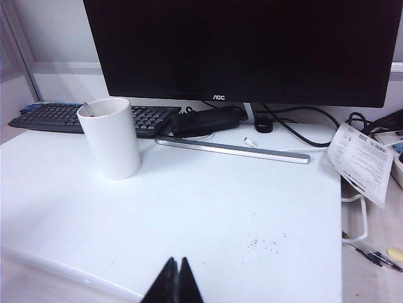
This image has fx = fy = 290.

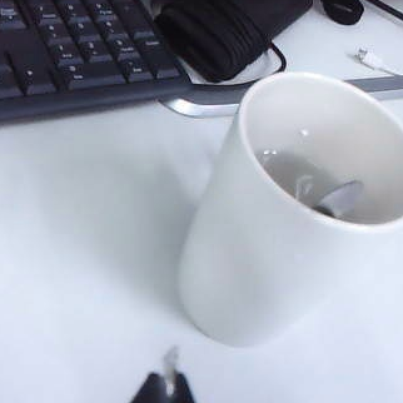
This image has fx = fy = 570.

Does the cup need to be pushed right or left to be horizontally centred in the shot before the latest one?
right
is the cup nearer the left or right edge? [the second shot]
right
